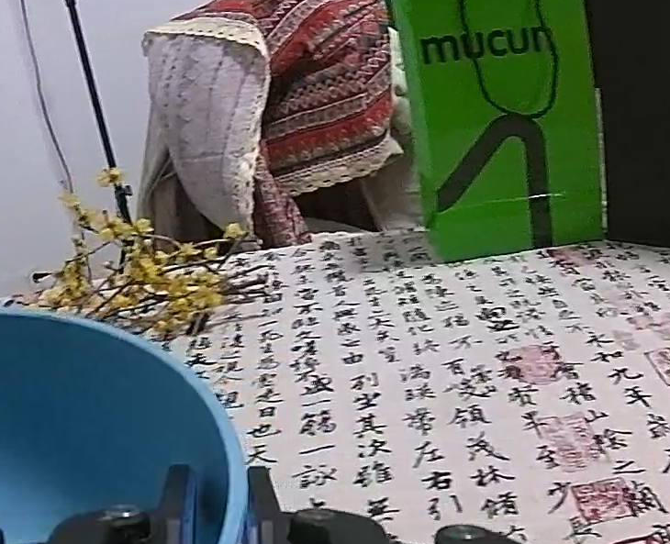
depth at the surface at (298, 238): 102 cm.
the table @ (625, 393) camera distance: 41 cm.
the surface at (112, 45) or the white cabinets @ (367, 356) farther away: Not in the image.
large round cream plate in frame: No.
